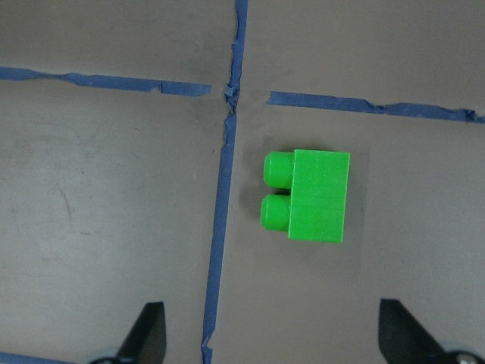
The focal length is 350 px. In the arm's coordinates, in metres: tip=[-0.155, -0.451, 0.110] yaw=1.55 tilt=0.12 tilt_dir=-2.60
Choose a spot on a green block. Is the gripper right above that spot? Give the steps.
Green block: at (311, 214)
Spot straight below the gripper: (269, 253)
Offset right in the picture ≈ 0.029 m
Offset up in the picture ≈ 0.034 m
Picture right, in the arm's axes = (cos(yaw), sin(yaw)) = (cos(1.55), sin(1.55)) = (0.021, 1.000)
Picture up, in the arm's axes = (-sin(yaw), cos(yaw)) = (-1.000, 0.021)
Move = offset right × picture right + offset up × picture up = 0.029 × (0.021, 1.000) + 0.034 × (-1.000, 0.021) = (-0.033, 0.030) m
New position = tip + move = (-0.155, -0.451) + (-0.033, 0.030) = (-0.188, -0.421) m
Distance to move = √((-0.033)² + 0.030²) = 0.045 m
Lined up (within 0.02 m)? 0.045 ≥ 0.02, so no
